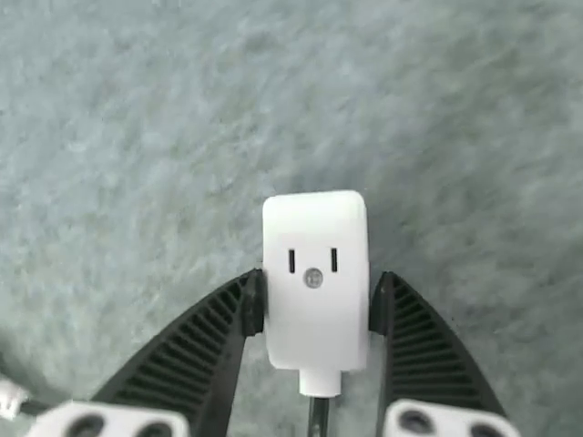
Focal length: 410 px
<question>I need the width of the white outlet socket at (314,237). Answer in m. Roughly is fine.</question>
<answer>0.03 m</answer>
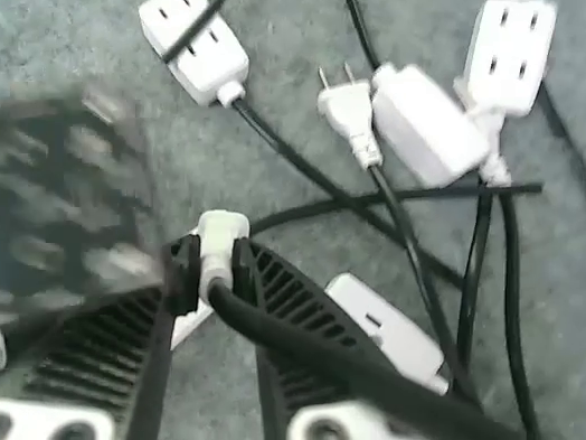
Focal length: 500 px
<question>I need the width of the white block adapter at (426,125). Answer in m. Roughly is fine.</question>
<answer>0.03 m</answer>
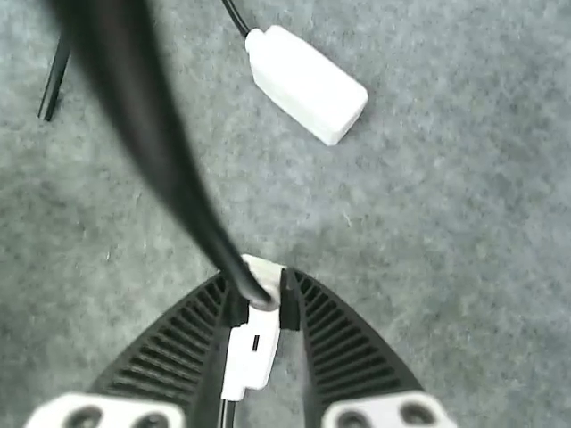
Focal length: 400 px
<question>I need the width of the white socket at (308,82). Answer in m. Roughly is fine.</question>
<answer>0.03 m</answer>
